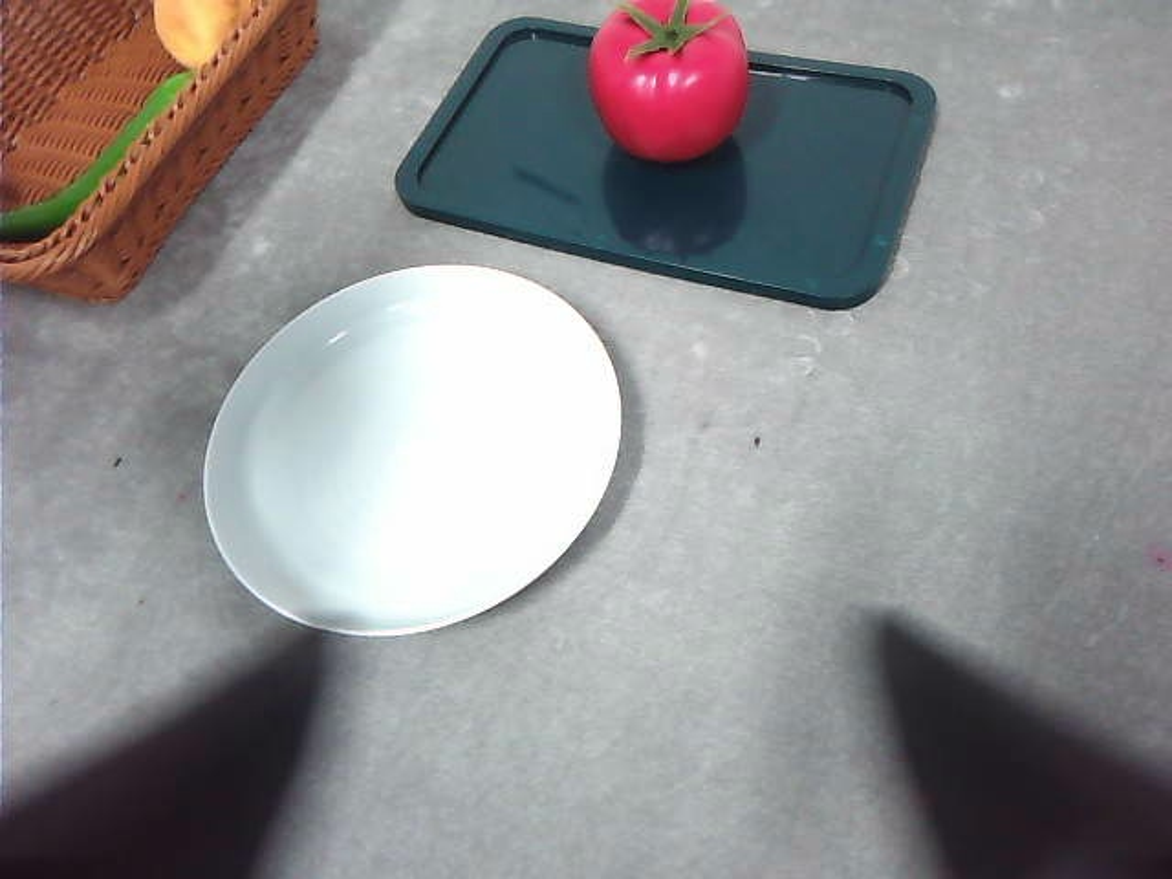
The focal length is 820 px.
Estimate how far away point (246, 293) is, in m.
0.439
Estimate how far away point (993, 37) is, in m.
0.469
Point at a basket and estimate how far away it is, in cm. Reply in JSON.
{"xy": [165, 165], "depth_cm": 43.9}
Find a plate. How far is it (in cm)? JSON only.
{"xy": [412, 449], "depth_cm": 37.6}
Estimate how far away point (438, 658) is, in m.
0.330
